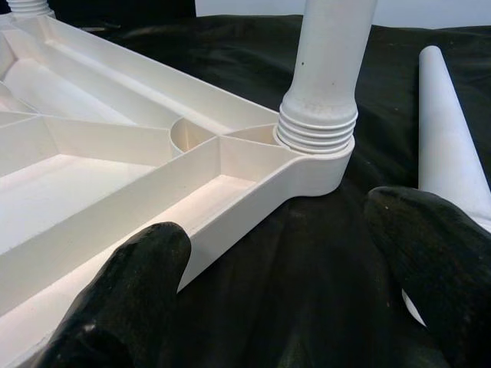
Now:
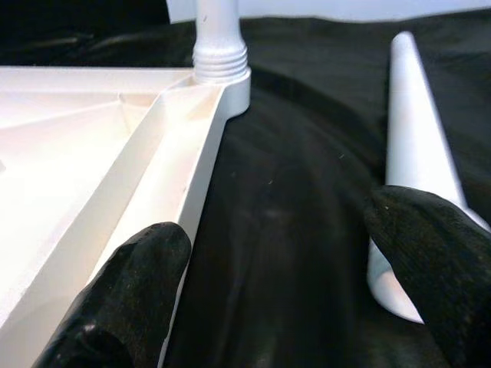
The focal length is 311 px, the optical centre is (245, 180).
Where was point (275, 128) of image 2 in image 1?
hidden
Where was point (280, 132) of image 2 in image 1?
hidden
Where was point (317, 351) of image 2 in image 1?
out of view
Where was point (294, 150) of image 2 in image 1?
hidden
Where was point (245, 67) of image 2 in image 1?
moved
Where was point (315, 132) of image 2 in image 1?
hidden
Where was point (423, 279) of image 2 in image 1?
on the gripper
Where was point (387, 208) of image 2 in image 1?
on the gripper
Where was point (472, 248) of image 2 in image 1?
on the gripper
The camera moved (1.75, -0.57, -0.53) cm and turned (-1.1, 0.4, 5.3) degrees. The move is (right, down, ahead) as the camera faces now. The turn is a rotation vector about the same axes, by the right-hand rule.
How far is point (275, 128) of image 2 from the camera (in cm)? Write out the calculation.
Same point in image 1: hidden, so can't triangulate
Depth ~ 28.0 cm
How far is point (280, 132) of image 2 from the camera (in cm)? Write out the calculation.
Same point in image 1: hidden, so can't triangulate
Depth ~ 27.4 cm
